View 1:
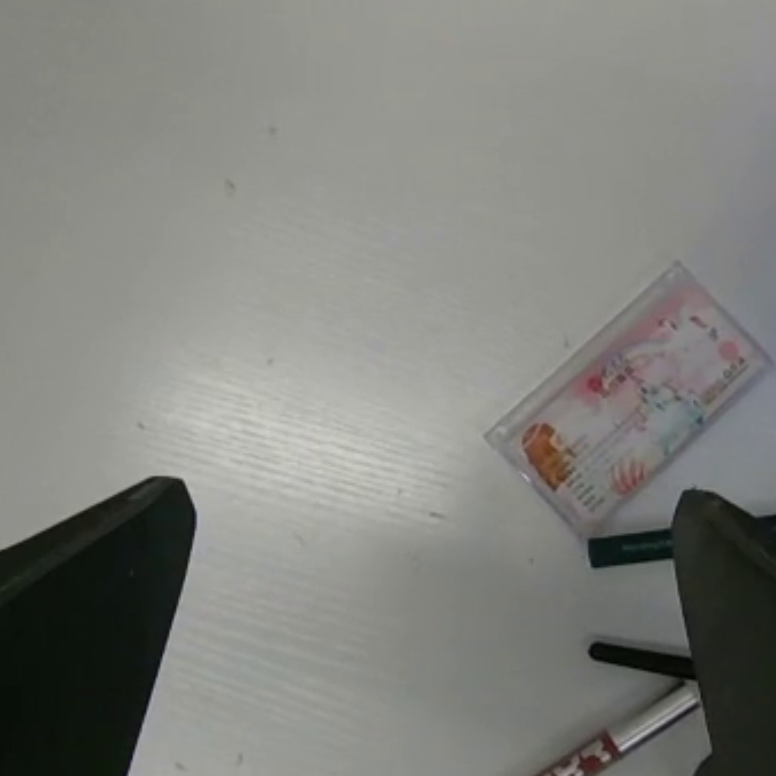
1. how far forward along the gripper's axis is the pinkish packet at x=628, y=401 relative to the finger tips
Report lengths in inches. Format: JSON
{"answer_in": 6.5}
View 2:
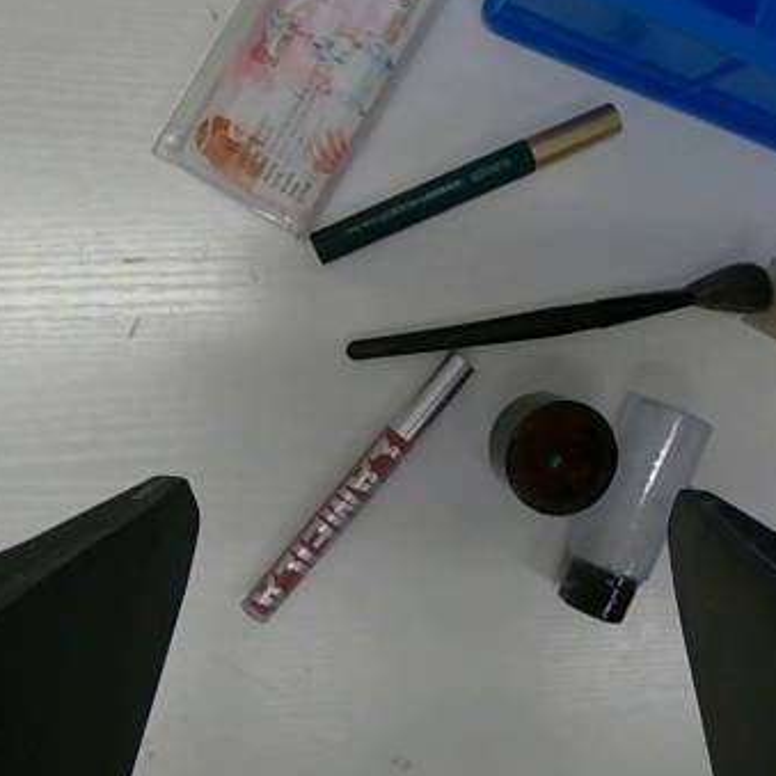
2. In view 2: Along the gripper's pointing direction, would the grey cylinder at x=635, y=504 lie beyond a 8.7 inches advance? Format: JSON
{"answer": false}
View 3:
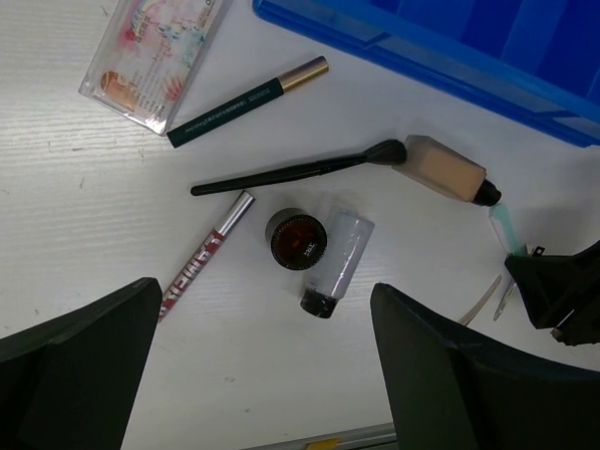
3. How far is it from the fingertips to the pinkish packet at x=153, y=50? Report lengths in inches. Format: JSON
{"answer_in": 8.2}
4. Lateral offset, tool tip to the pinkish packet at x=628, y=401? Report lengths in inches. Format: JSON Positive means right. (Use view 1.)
{"right_in": 3.0}
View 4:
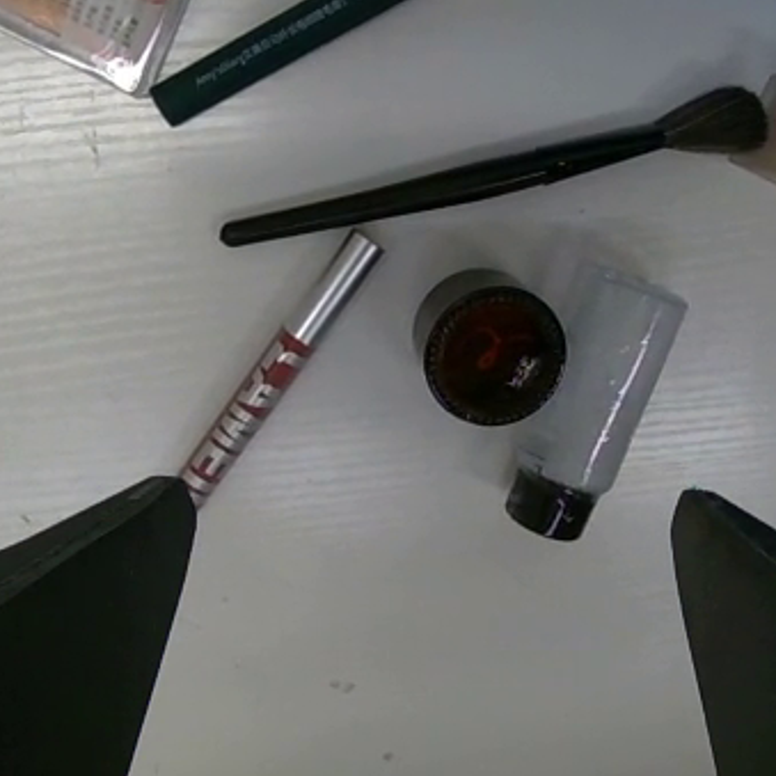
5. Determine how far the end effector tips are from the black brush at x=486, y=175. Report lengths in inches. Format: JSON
{"answer_in": 6.3}
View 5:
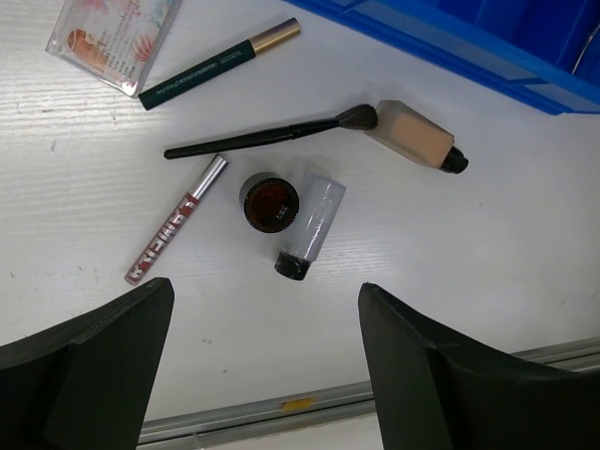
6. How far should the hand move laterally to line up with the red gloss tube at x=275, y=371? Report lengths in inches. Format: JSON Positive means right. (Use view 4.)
{"right_in": -2.2}
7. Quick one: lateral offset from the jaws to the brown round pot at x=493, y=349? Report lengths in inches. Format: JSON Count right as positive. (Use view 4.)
{"right_in": 0.6}
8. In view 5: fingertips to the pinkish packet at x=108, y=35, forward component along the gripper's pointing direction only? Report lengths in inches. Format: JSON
{"answer_in": 7.8}
